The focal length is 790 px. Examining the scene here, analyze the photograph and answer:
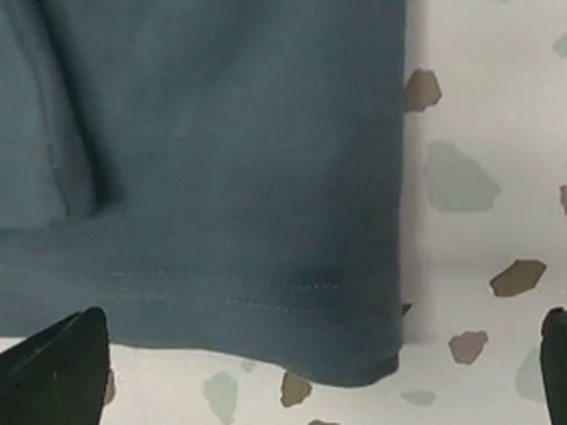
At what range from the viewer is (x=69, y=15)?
0.189 m

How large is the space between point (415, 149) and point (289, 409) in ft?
0.273

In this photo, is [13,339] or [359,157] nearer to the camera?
[359,157]

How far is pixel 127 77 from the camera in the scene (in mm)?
191

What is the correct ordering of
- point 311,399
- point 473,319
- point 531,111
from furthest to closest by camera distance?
point 311,399 → point 473,319 → point 531,111

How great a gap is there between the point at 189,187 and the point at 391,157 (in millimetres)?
51

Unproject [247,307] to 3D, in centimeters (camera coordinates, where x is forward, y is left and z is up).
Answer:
(20.6, 0.9, -2.5)

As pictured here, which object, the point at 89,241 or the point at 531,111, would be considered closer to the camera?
the point at 531,111

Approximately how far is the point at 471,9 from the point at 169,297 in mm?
106

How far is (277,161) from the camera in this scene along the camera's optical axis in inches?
7.51

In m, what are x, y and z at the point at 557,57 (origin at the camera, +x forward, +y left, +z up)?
(0.167, -0.059, 0.033)

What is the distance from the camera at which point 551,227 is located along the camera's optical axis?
18.0 cm

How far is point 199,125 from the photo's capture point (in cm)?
19.2

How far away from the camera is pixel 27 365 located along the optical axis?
112 mm

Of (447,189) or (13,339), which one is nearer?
(447,189)

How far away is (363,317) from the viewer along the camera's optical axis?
0.649 ft

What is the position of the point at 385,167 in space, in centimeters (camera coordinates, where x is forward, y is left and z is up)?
(18.4, -2.4, 1.0)

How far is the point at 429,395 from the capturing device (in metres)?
0.205

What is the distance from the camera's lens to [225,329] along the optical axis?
21.0 centimetres

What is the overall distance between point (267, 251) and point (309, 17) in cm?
5.9

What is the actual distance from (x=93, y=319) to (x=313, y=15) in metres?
0.082

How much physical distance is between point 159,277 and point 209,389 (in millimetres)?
37

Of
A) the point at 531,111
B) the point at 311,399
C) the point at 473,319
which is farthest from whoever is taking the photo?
the point at 311,399
